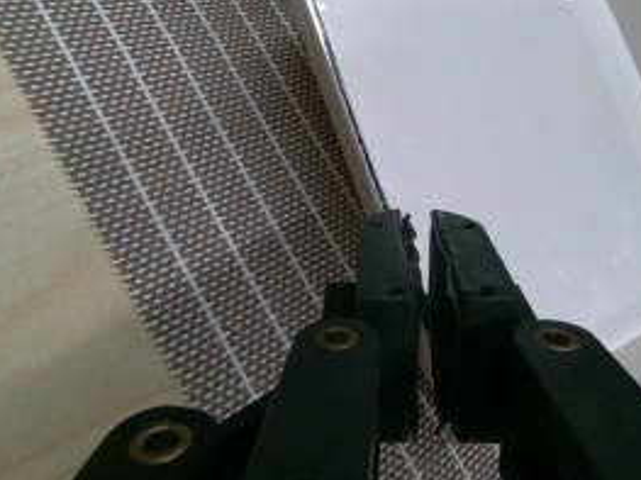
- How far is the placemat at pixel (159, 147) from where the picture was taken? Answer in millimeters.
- 130 millimeters.
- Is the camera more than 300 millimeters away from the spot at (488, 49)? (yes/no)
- No.
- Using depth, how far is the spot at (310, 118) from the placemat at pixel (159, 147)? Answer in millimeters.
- 45 millimeters.
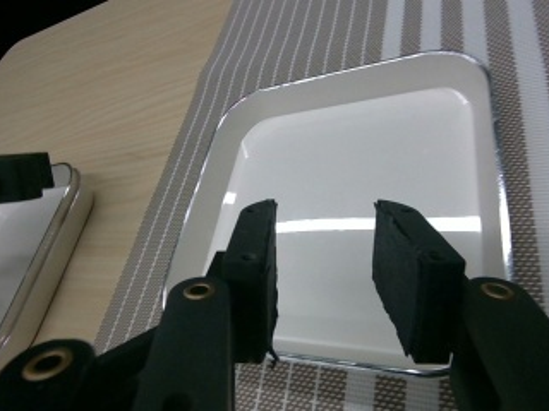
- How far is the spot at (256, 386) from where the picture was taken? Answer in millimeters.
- 162 millimeters.
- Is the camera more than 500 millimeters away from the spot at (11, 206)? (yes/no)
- No.
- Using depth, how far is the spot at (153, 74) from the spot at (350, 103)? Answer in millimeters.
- 220 millimeters.
